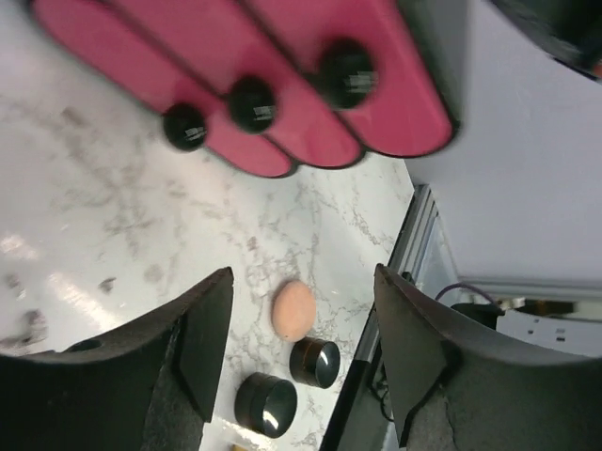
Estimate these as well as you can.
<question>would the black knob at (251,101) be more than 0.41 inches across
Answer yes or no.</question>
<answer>Yes</answer>
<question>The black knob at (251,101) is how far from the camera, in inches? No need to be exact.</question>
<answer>I'd estimate 8 inches.</answer>
